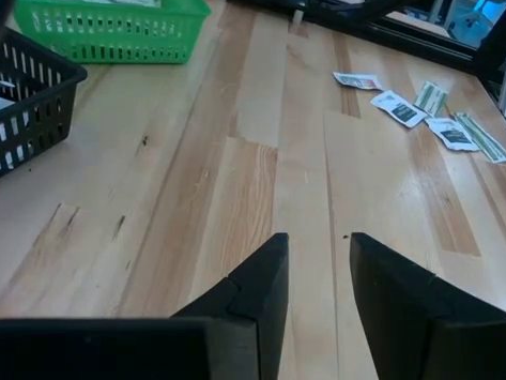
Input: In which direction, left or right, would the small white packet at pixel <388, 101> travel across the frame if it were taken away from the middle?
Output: right
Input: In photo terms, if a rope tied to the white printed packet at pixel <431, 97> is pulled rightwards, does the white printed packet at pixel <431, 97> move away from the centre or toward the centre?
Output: away from the centre
